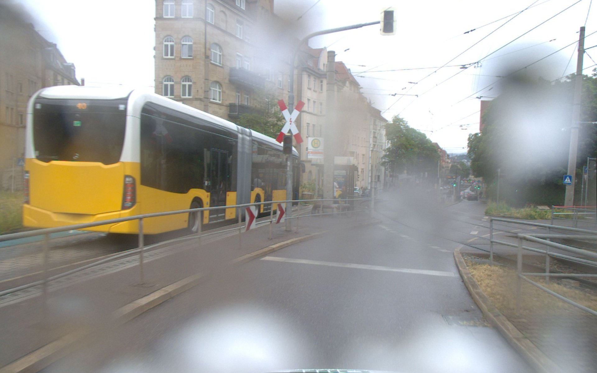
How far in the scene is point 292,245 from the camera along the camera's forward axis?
41.6 ft

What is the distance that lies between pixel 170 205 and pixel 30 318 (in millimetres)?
6709

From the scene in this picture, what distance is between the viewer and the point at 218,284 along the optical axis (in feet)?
25.1

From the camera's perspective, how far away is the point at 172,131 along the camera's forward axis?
15.7 metres

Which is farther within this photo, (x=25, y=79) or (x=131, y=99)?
(x=25, y=79)

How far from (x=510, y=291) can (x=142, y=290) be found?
17.1ft

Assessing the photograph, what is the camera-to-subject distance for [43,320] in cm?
468

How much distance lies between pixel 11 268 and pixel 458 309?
7.39m

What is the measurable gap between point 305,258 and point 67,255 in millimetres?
4870

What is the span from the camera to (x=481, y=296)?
23.3ft

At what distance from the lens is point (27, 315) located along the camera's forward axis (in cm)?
516

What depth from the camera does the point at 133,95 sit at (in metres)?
10.2

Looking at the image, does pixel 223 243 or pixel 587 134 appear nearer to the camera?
pixel 223 243

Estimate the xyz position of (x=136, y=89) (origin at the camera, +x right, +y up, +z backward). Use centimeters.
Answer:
(-347, 187, -1042)

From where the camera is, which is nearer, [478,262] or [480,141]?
[478,262]

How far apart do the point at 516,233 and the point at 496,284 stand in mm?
12590

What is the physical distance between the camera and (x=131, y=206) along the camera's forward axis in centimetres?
1014

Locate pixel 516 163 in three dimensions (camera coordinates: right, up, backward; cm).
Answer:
(2085, 182, -4917)

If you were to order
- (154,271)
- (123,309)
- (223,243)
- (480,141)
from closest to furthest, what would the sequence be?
(123,309) < (154,271) < (223,243) < (480,141)

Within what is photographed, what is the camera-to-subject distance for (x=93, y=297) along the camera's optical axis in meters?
6.08

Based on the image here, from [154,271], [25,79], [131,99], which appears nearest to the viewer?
[154,271]

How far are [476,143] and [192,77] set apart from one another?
1825 inches

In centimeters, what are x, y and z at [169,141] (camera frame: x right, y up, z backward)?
(-415, 123, -1553)
